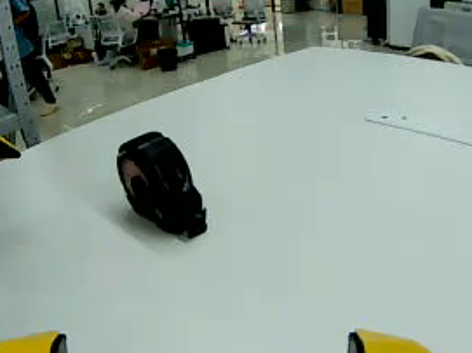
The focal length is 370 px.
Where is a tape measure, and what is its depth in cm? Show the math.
Pixel: (155, 176)
Endpoints: (138, 136), (179, 234)
Apparent size = sqrt((179 - 138)**2 + (234 - 136)**2) = 106 px
Physical size ~ 10.2 cm
Distance from the camera = focal length * physical size / apparent size = 370 * 10.2 / 106 = 35.6 cm
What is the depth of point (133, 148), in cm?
34.7
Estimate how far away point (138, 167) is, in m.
0.34
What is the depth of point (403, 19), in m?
4.43
